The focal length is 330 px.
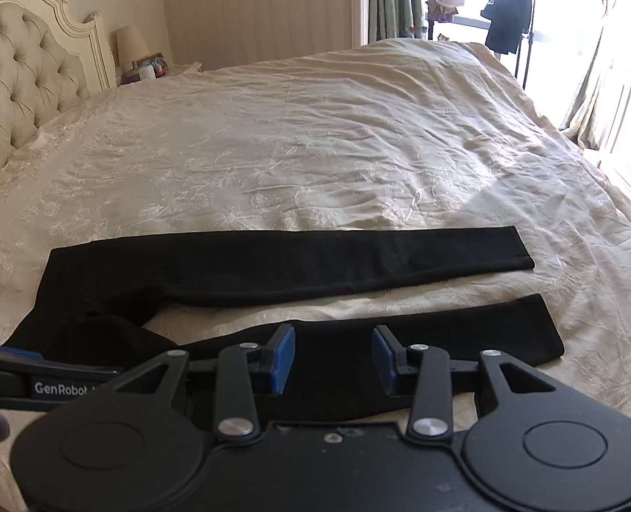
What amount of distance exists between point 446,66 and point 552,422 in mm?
1288

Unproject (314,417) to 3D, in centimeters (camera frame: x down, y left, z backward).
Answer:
(16.2, 0.3, -30.3)

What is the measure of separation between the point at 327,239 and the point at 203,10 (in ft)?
8.096

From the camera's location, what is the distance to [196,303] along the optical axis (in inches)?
15.88

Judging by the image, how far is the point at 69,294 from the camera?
44.0 centimetres

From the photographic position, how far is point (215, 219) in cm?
54.5

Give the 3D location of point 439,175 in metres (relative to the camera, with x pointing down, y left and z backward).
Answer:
(-0.160, -0.243, -0.609)

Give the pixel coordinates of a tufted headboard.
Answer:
[19, 93]

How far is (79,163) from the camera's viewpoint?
2.523ft

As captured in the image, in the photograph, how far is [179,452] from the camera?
4.8cm

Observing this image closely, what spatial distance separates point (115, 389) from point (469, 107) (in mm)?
1096

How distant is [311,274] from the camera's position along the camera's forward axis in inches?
17.66

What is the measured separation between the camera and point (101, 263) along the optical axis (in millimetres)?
484

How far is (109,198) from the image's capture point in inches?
25.51

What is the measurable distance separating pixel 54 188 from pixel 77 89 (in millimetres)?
907

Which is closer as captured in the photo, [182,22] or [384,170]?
[384,170]

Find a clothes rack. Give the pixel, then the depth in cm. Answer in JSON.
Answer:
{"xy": [531, 31], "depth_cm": 155.1}

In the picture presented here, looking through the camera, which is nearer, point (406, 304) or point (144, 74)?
point (406, 304)

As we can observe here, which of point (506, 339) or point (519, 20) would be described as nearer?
point (506, 339)
